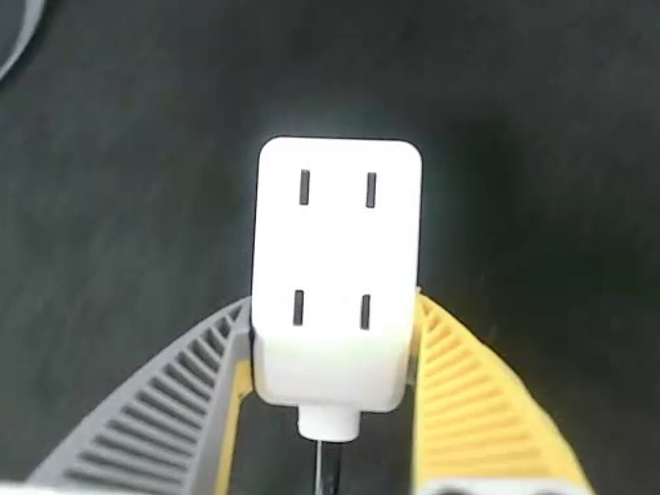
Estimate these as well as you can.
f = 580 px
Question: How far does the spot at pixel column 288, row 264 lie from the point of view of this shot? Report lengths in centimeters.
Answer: It's roughly 11.2 cm from the lens.

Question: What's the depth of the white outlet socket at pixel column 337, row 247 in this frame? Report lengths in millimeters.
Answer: Around 111 mm.

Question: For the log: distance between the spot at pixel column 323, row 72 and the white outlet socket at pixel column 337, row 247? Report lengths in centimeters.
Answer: Roughly 4.8 cm.

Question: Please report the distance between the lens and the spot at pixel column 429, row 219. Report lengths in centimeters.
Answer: About 14.1 cm.

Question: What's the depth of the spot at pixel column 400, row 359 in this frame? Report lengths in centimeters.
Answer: About 11.2 cm from the camera.

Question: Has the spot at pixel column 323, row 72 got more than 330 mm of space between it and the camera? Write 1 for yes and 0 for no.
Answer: 0

